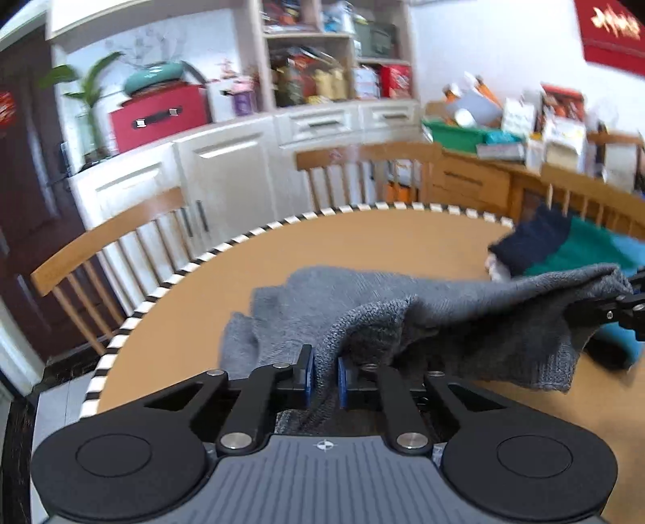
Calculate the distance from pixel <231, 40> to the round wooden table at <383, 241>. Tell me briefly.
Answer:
About 129.6 cm.
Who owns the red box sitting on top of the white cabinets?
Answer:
I can't tell who owns it.
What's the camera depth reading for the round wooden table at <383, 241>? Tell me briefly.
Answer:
Estimated at 58.2 cm.
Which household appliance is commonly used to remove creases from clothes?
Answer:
An iron.
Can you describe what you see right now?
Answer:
My gripper is holding a grey knitted cloth over a round brown table with a black-and-white edge, with wooden chairs around it, a folded dark and green-blue fabric on the right, and white cabinets with cluttered shelves behind.
